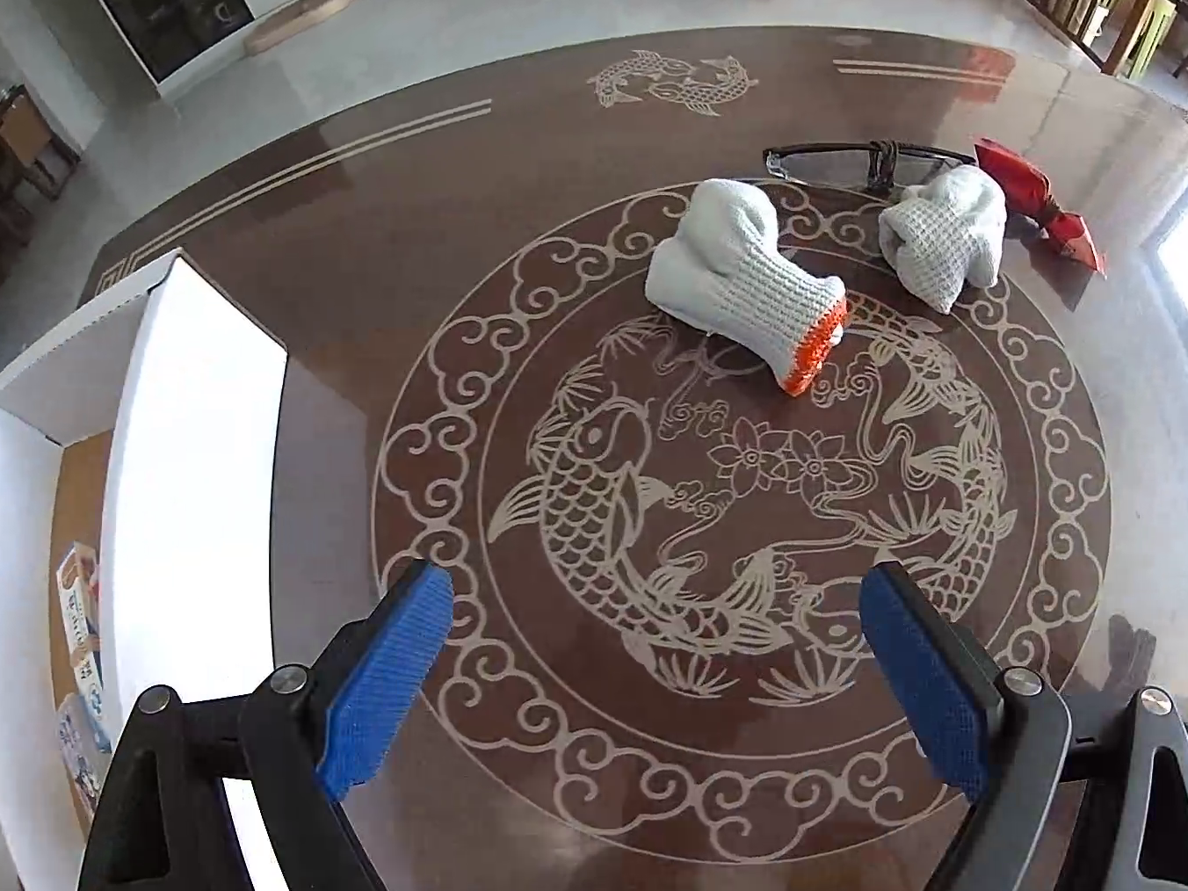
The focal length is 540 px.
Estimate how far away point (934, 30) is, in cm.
121.0
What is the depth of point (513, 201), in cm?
28.1
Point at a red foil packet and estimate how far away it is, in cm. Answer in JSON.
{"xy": [1038, 195], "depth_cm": 23.9}
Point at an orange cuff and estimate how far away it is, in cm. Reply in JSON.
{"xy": [814, 355], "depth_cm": 20.7}
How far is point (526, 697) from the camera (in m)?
0.188
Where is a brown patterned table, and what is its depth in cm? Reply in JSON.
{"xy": [575, 775], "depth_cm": 17.6}
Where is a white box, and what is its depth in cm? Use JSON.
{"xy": [198, 371], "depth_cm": 17.8}
